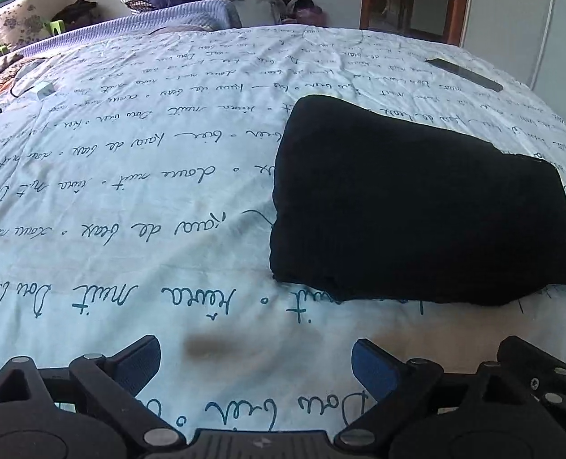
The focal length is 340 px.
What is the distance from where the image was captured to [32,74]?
25.65 inches

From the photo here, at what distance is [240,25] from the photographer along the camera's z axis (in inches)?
46.55

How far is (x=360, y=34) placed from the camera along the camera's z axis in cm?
69.8

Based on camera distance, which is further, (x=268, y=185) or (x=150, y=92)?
(x=150, y=92)

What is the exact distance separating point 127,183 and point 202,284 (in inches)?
5.51

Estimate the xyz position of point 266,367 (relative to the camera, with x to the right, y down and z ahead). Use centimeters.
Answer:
(-0.8, 6.8, 15.5)

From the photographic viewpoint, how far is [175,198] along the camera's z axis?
9.84 inches

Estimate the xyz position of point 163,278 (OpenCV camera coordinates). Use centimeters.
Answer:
(-7.0, 2.8, 18.7)

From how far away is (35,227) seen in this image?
0.754 ft

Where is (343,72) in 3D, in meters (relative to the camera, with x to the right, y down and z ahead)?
(0.095, -0.243, 0.470)

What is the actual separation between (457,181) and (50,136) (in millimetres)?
457

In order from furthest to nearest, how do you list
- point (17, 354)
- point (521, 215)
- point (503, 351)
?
point (521, 215), point (17, 354), point (503, 351)

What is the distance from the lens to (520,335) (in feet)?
0.538

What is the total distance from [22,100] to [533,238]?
81.2cm

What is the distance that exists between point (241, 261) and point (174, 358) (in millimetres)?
71

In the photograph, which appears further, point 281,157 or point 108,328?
point 281,157

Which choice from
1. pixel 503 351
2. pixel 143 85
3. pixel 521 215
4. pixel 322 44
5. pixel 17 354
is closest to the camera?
pixel 503 351

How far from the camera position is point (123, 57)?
0.592 meters

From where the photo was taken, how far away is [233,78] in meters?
0.439

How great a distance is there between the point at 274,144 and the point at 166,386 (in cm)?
23.1

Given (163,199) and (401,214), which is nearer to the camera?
(401,214)

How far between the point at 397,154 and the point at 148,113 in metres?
0.285

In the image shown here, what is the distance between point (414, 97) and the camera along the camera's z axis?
0.416 metres
